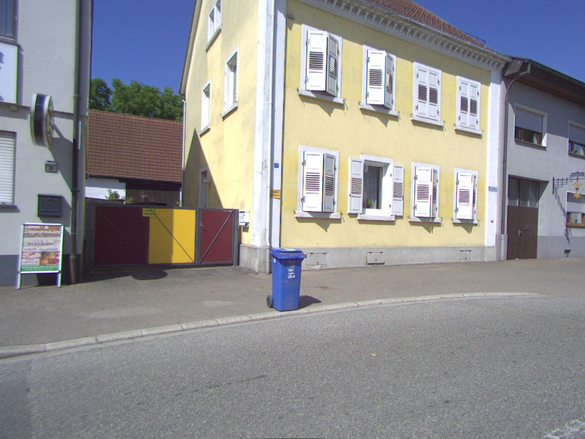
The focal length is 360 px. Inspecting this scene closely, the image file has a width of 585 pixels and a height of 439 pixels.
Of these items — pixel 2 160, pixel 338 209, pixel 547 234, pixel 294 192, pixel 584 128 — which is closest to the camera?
pixel 2 160

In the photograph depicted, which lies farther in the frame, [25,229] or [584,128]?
[584,128]

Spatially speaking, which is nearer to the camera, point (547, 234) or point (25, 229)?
point (25, 229)

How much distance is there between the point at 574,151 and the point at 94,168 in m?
28.8

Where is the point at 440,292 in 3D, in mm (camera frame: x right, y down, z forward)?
(2939, 1403, 7152)

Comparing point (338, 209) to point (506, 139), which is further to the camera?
point (506, 139)

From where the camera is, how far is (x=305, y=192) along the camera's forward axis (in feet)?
31.4

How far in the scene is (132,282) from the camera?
23.3ft

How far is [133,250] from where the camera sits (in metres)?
8.66

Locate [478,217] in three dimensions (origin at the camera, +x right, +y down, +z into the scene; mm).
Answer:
(6838, -63, 13220)

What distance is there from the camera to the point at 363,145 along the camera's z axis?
34.7 feet

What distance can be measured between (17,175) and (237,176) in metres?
5.14

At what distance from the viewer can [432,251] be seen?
1199 cm

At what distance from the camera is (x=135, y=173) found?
26.7 m

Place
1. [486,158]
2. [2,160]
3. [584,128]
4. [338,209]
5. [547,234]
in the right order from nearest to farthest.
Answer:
[2,160] → [338,209] → [486,158] → [547,234] → [584,128]

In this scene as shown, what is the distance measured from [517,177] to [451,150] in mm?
4333

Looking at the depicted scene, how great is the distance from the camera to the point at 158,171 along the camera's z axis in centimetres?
2771

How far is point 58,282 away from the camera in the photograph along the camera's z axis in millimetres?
6833

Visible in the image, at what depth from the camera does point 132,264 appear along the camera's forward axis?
8654 mm

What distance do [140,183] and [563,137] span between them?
2577 cm

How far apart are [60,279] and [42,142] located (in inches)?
97.2

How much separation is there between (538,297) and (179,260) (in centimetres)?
802

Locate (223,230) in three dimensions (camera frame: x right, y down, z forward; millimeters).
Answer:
(-1880, 291, 9837)
